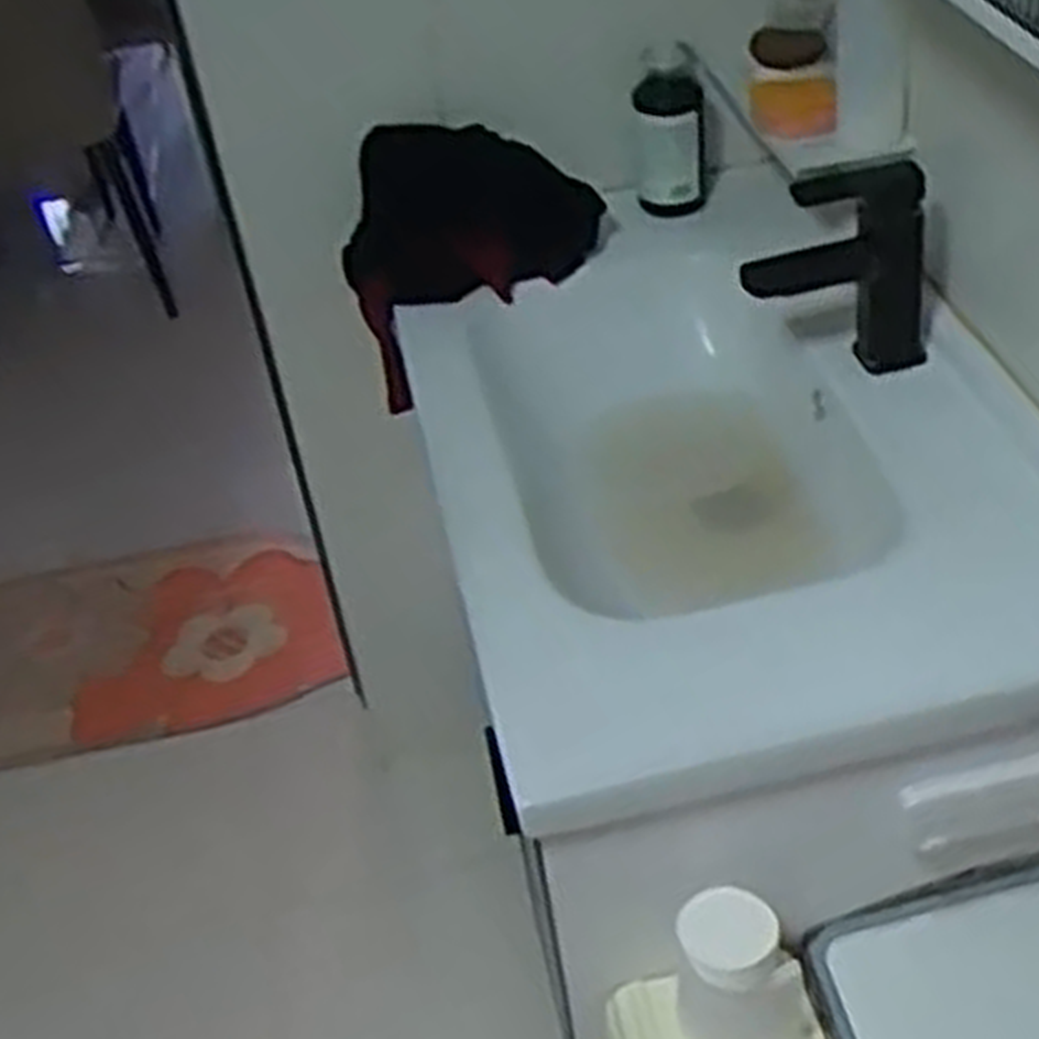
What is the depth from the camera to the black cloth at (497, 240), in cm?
135.2
